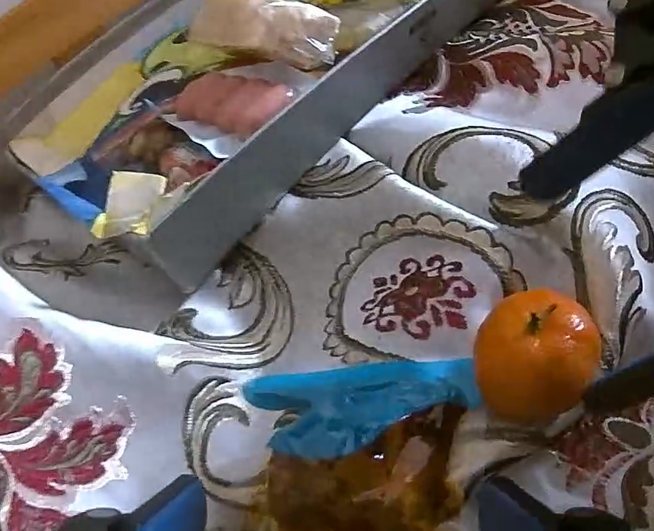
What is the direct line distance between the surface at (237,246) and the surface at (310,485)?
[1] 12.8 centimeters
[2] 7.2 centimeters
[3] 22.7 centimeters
[1] 12.8 centimeters
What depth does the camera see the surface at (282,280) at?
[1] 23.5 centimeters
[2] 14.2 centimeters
[1] 23.5 centimeters
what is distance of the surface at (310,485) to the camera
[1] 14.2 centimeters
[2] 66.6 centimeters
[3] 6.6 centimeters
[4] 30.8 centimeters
[1] 14.2 centimeters
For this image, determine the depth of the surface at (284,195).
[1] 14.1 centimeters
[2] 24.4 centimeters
[2] 24.4 centimeters
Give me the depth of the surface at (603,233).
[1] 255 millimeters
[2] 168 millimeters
[2] 168 millimeters
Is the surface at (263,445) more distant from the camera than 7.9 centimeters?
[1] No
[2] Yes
[2] Yes
